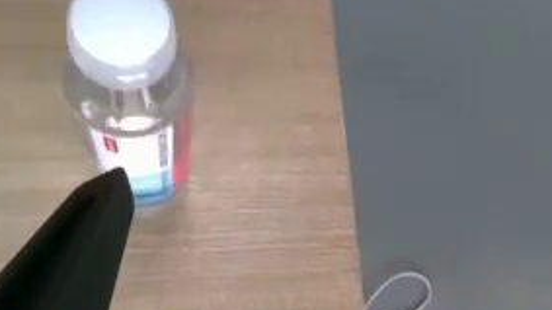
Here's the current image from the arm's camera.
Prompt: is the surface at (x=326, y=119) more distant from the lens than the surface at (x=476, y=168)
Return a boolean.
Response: False

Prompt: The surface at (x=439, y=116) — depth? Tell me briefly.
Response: Depth: 1365 millimeters.

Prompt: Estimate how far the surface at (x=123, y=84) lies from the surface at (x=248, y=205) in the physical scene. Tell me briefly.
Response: 198 millimeters or so.

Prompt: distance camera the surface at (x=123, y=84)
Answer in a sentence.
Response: It's 249 millimeters away.

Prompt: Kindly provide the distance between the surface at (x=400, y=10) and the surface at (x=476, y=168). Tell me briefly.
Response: Straight line: 396 millimeters.

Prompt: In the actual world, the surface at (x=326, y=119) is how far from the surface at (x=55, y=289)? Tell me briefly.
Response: Estimated: 383 millimeters.

